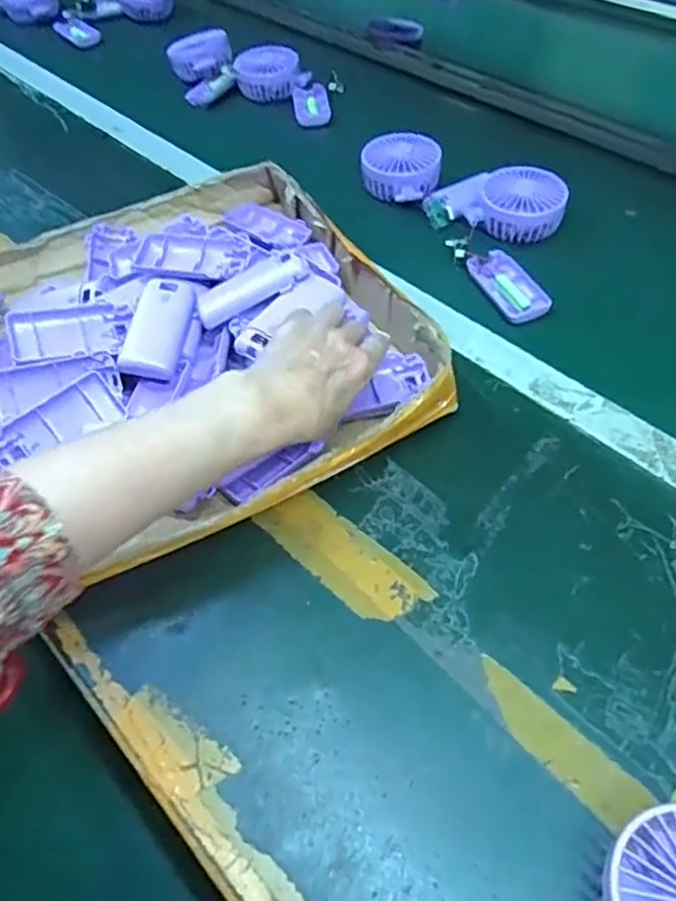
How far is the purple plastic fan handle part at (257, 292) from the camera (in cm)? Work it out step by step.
Edge pixels: (199, 319), (305, 262)
True size ≈ 9.5 cm
Size in pixels = √((305 − 199)² + (319 − 262)²) = 120 px
Focal length ≈ 660 px
Depth = focal length × true size ÷ size in pixels = 660 × 9.5 ÷ 120 = 52.2 cm
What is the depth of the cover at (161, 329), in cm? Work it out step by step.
Edge pixels: (177, 280), (141, 377)
True size ≈ 8.2 cm
Size in pixels = √((177 − 141)² + (377 − 280)²) = 103 px
Depth = focal length × true size ÷ size in pixels = 660 × 8.2 ÷ 103 = 52.5 cm
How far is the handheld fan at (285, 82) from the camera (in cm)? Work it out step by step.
Edge pixels: (233, 61), (331, 110)
True size ≈ 15.2 cm
Size in pixels = √((331 − 233)² + (110 − 61)²) = 110 px
Depth = focal length × true size ÷ size in pixels = 660 × 15.2 ÷ 110 = 91.2 cm
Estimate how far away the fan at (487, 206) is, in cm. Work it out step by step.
Edge pixels: (422, 205), (567, 205)
True size ≈ 15.5 cm
Size in pixels = 567 − 422 = 145 px
Depth = focal length × true size ÷ size in pixels = 660 × 15.5 ÷ 145 = 70.6 cm
